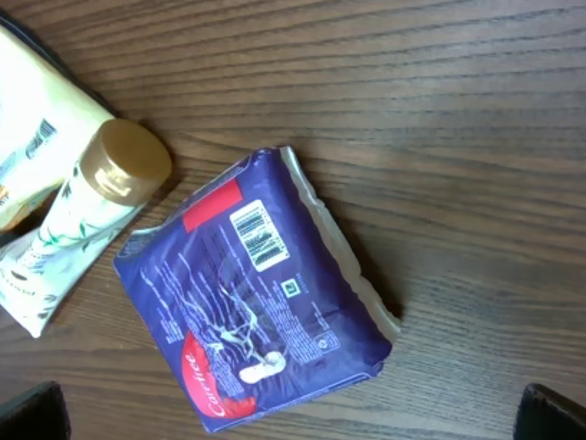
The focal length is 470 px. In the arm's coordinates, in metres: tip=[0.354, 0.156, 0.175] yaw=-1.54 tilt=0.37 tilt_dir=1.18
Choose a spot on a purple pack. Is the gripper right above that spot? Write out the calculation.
Purple pack: at (269, 319)
Spot straight below the gripper: (399, 215)
Error right in the picture ≈ -0.056 m
Error up in the picture ≈ -0.047 m
Picture right, in the arm's axes = (cos(yaw), sin(yaw)) = (cos(-1.54), sin(-1.54)) = (0.031, -1.000)
Picture up, in the arm's axes = (-sin(yaw), cos(yaw)) = (1.000, 0.031)
Move = error right * picture right + error up * picture up = -0.056 * (0.031, -1.000) + (-0.047) * (1.000, 0.031) = (-0.049, 0.055) m
Goal = tip + move = (0.354, 0.156) + (-0.049, 0.055) = (0.305, 0.211) m
Distance to move = sqrt((-0.049)^2 + 0.055^2) = 0.074 m
Lined up (within 0.02 m)? 0.074 >= 0.02, so no
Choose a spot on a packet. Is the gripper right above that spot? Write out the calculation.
Packet: at (26, 120)
Spot straight below the gripper: (399, 215)
Error right in the picture ≈ -0.235 m
Error up in the picture ≈ 0.050 m
Picture right, in the arm's axes = (cos(yaw), sin(yaw)) = (cos(-1.54), sin(-1.54)) = (0.031, -1.000)
Picture up, in the arm's axes = (-sin(yaw), cos(yaw)) = (1.000, 0.031)
Move = error right * picture right + error up * picture up = -0.235 * (0.031, -1.000) + 0.050 * (1.000, 0.031) = (0.043, 0.237) m
Goal = tip + move = (0.354, 0.156) + (0.043, 0.237) = (0.397, 0.393) m
Distance to move = sqrt(0.043^2 + 0.237^2) = 0.241 m
Lined up (within 0.02 m)? 0.241 >= 0.02, so no
